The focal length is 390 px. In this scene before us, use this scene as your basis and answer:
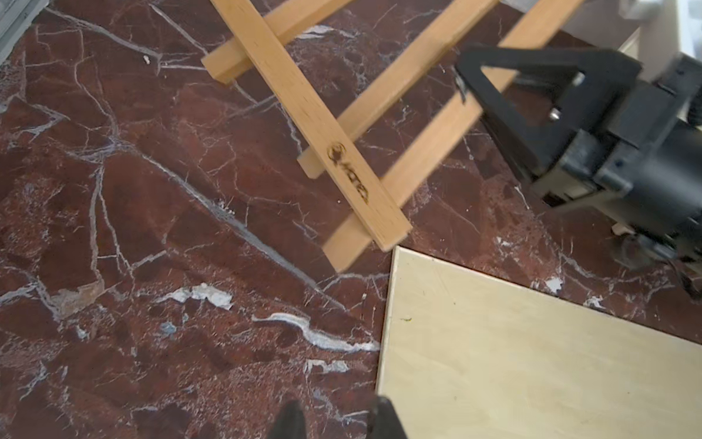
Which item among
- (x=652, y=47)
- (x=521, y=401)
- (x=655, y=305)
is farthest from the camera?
(x=655, y=305)

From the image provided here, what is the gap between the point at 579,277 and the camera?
1.429 feet

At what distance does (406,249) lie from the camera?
0.371m

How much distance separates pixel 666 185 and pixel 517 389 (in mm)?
229

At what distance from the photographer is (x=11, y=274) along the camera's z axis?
10.61 inches

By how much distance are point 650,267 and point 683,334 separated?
0.236 ft

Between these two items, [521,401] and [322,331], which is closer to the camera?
[322,331]

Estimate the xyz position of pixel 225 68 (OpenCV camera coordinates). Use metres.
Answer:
(-0.087, -0.098, 0.266)

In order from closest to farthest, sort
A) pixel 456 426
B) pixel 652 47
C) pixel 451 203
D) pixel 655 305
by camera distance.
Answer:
pixel 652 47, pixel 456 426, pixel 451 203, pixel 655 305

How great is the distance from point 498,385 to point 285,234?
221mm

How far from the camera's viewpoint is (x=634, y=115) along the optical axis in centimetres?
17.6

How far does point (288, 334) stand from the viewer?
31.9 cm

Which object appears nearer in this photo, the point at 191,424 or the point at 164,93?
the point at 191,424

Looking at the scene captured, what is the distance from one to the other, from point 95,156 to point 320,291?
212 mm

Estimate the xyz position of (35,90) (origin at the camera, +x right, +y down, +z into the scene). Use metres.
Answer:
(-0.262, -0.100, 0.311)

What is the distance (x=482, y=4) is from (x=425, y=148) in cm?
11.0

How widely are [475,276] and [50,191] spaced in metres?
0.366

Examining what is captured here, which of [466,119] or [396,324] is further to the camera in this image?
[396,324]

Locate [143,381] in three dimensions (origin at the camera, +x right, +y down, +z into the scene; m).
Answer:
(-0.146, 0.105, 0.277)

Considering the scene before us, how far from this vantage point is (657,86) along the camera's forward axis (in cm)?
17.7

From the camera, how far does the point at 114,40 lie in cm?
34.7

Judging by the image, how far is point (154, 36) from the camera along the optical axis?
362 mm

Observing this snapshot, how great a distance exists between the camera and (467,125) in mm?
233
